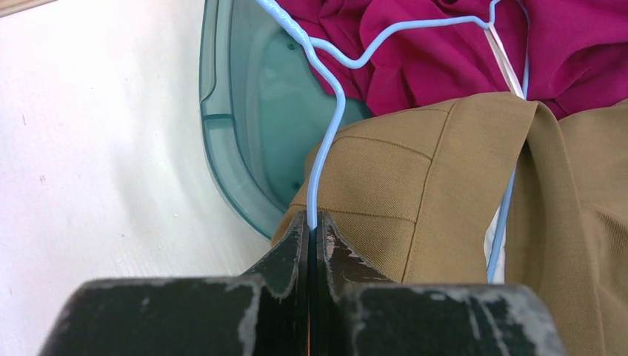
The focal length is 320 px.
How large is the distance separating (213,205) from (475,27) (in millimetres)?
231

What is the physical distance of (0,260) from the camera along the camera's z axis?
191 mm

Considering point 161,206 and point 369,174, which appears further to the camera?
point 161,206

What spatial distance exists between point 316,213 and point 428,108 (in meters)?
0.095

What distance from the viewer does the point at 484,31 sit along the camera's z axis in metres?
0.232

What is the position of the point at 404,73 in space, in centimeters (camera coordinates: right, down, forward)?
(6.7, -8.3, 25.0)

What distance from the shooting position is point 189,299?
3.2cm

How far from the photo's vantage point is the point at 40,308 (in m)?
0.190

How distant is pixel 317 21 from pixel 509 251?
218 mm

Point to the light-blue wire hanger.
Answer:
(339,103)

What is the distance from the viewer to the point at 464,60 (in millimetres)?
229

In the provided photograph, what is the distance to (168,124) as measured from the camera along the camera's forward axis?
0.239m

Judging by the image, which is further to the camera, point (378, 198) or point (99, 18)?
point (99, 18)

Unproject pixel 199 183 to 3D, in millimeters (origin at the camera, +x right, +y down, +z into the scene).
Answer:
(-88, 3, 234)

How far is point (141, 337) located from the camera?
30mm

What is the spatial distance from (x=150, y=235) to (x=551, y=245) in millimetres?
243

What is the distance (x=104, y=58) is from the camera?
0.239m

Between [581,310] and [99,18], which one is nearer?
[581,310]
